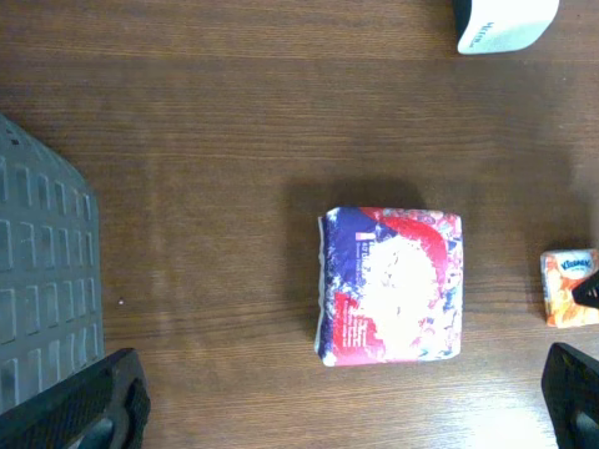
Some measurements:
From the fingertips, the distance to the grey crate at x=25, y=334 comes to 22.8 cm.
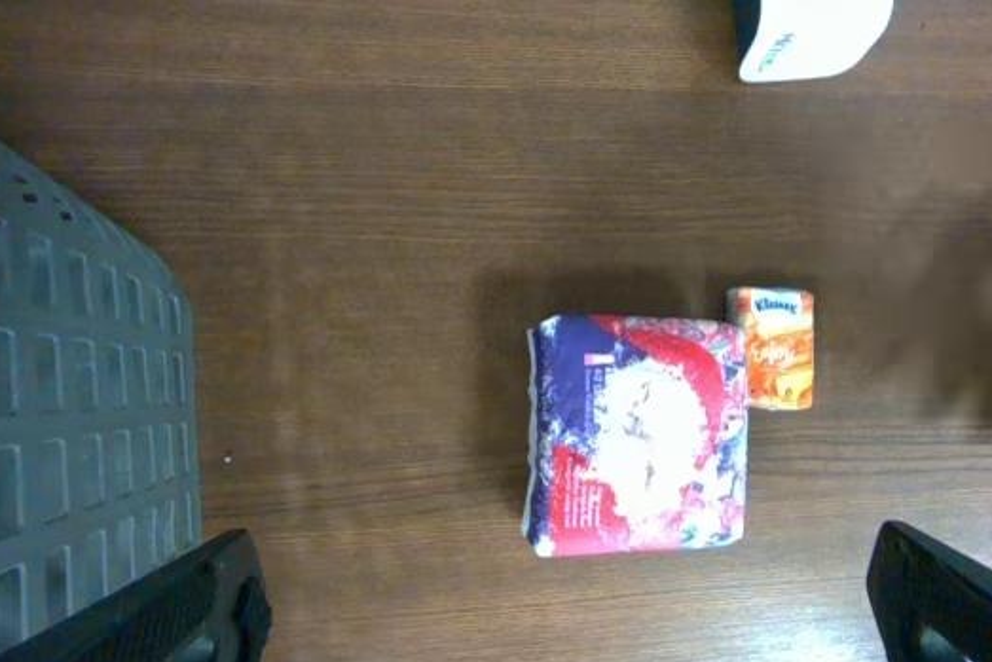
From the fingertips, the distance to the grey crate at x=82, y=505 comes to 22.9 cm.
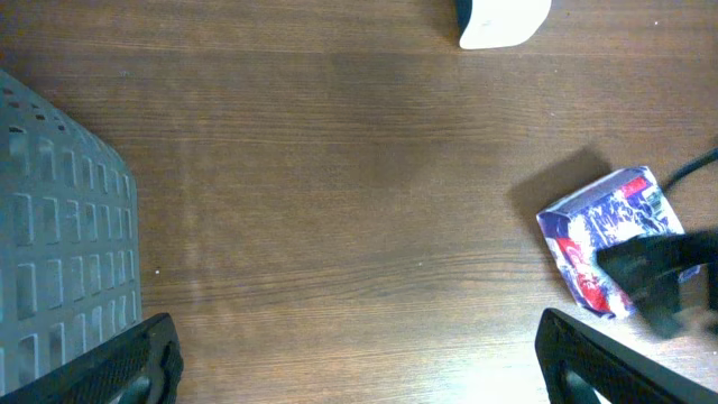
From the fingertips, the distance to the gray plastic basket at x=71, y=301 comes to 22.9 cm.
